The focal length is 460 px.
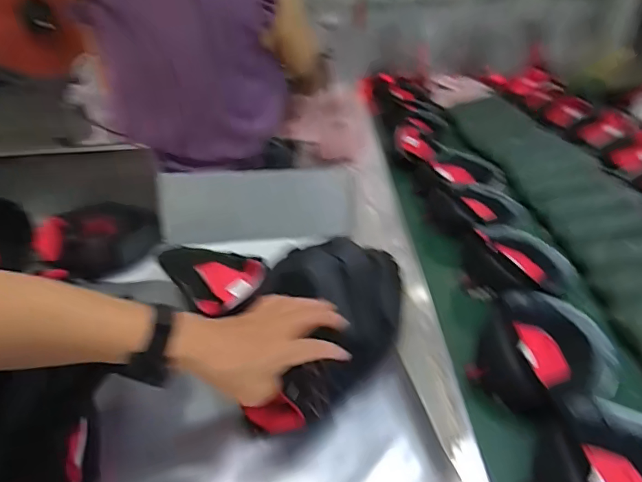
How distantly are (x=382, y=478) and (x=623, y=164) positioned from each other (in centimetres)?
112.7

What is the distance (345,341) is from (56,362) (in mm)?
280

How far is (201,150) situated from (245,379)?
670 millimetres

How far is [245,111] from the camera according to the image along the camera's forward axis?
2.993ft

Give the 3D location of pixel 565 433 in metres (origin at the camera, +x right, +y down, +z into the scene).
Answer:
(0.286, 0.225, 0.534)

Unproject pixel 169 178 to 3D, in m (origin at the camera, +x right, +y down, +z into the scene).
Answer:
(-0.289, -0.119, 0.868)

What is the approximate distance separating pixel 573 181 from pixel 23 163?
3.801 ft

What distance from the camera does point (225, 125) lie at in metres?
0.940

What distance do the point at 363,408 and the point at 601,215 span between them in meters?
0.707

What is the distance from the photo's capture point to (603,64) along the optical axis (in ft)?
5.970

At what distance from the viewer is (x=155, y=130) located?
1007 millimetres

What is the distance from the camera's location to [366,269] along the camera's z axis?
585mm

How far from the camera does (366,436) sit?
54.3 cm

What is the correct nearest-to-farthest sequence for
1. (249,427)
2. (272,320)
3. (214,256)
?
(272,320) < (249,427) < (214,256)

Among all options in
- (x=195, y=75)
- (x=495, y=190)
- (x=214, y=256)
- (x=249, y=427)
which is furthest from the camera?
(x=495, y=190)

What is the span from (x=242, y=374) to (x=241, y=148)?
636 millimetres

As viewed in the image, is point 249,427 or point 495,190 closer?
point 249,427

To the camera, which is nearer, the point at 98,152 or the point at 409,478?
the point at 409,478

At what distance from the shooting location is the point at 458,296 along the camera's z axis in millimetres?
819

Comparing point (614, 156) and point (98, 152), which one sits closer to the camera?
point (98, 152)

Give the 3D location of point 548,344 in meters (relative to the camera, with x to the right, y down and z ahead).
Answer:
(0.332, 0.151, 0.666)

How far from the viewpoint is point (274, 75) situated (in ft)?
2.828

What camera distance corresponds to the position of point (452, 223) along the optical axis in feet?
3.194
